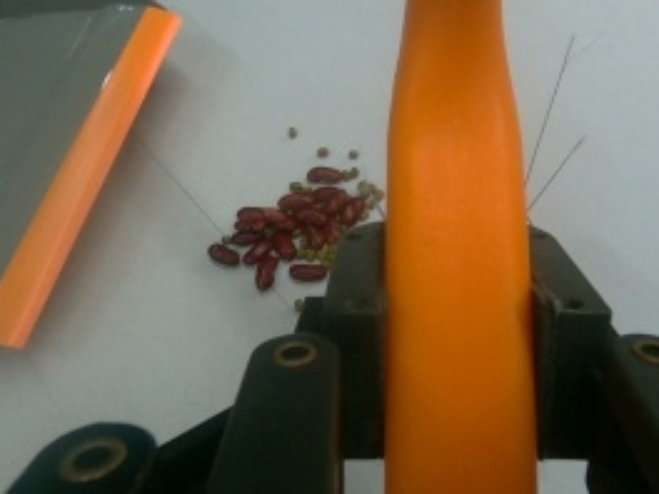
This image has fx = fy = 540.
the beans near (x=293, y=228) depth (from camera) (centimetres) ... 24.6
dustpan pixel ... (x=3, y=150)
